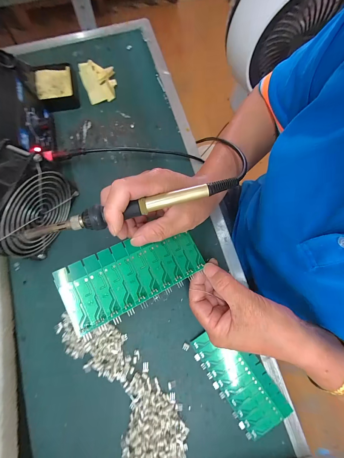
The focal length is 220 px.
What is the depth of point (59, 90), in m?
0.36
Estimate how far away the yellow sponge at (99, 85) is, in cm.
38.2
